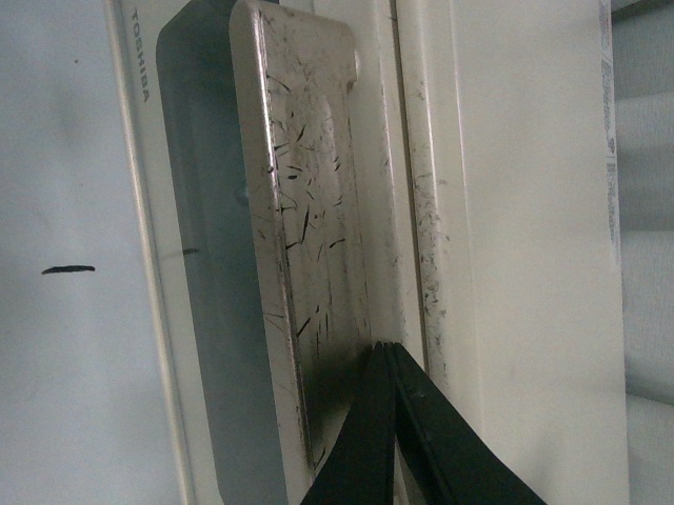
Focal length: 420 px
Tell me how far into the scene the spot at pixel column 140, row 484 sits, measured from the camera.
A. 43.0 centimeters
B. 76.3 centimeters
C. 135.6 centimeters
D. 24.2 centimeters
D
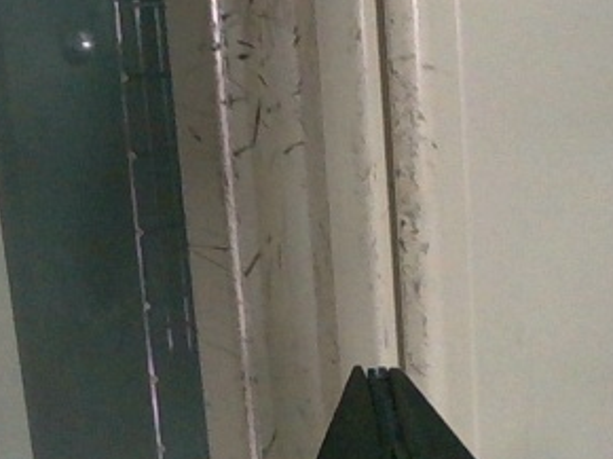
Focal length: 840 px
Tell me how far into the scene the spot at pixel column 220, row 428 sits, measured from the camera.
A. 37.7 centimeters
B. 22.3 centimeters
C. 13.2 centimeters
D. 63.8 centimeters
C
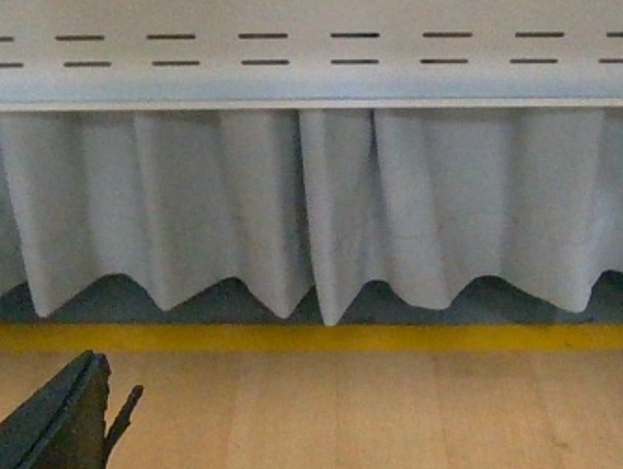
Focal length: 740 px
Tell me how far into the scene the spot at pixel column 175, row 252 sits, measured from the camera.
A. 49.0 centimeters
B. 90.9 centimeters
B
